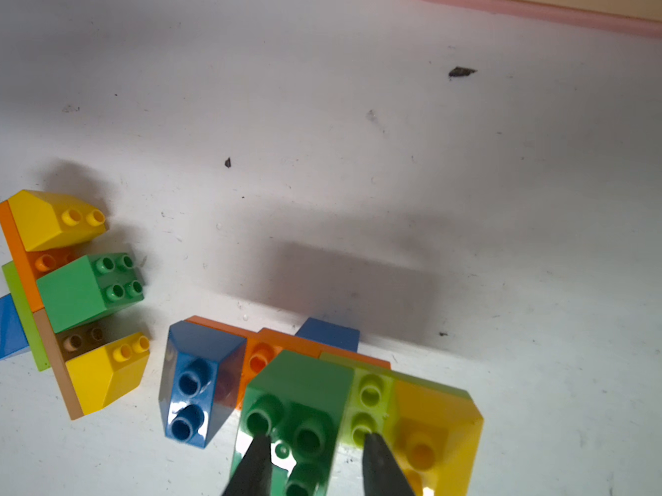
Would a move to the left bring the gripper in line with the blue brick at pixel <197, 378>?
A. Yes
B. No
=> A.
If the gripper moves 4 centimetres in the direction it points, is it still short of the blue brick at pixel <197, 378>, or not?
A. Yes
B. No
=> B.
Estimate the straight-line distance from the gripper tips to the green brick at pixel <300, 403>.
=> 13 millimetres
